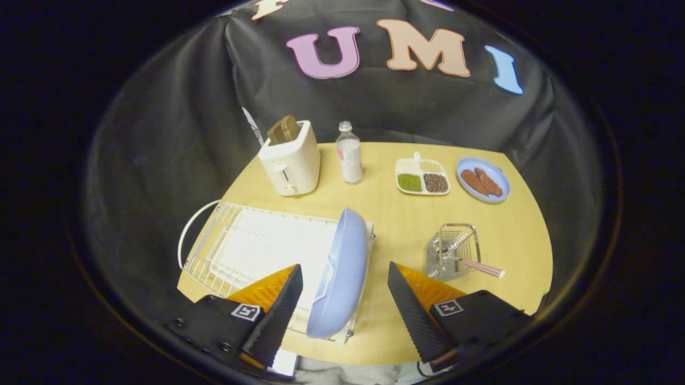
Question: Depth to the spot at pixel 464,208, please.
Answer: Estimated at 0.396 metres.

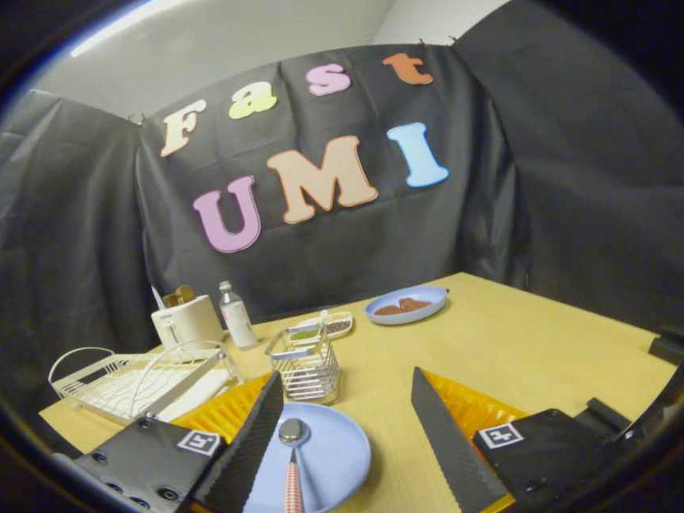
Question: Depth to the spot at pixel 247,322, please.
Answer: Estimated at 0.602 metres.

